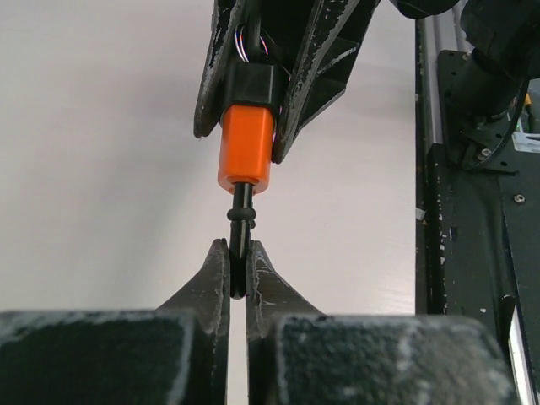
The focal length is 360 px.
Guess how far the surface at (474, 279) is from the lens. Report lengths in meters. roughly 0.327 meters
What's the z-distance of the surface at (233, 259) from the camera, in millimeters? roughly 117 millimeters
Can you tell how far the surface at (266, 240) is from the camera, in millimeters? roughly 343 millimeters
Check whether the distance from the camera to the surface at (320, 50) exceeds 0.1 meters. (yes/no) yes
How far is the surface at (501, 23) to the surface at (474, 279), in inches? roughly 9.0 inches
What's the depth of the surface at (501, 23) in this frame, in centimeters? roughly 33.4 centimeters
